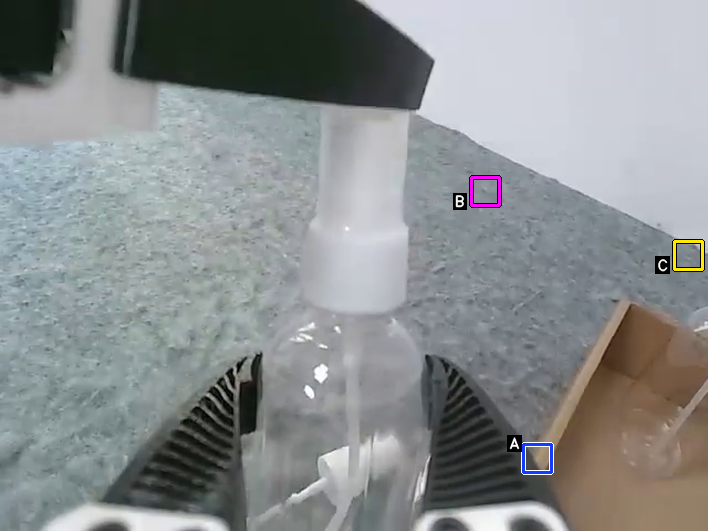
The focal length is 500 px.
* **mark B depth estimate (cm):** 45
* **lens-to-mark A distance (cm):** 20
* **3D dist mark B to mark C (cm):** 17
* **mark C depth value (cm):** 41
